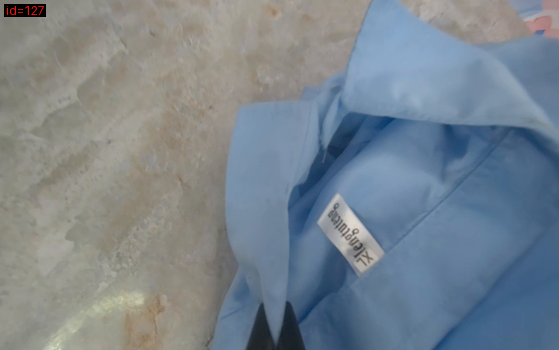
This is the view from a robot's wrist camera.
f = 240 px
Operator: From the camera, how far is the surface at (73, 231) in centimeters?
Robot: The surface at (73, 231) sits about 11.7 cm away.
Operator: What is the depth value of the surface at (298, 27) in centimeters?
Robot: Roughly 17.0 cm.
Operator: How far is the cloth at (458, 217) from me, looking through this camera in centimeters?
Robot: I'd say 10.3 cm.
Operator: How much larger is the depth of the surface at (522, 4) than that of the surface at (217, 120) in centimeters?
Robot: Around 12.5 cm, I think.
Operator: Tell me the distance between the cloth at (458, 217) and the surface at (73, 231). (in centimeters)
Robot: Just about 17.8 cm.
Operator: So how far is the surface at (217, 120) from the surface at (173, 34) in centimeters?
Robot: 5.3 cm or so.
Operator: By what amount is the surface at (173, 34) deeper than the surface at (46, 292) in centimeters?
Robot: By about 3.0 cm.
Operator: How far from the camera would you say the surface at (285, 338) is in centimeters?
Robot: Estimated at 7.3 cm.
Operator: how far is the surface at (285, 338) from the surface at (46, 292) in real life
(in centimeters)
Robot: Close to 11.9 cm.
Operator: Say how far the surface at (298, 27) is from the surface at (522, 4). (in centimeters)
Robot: 28.2 cm or so.
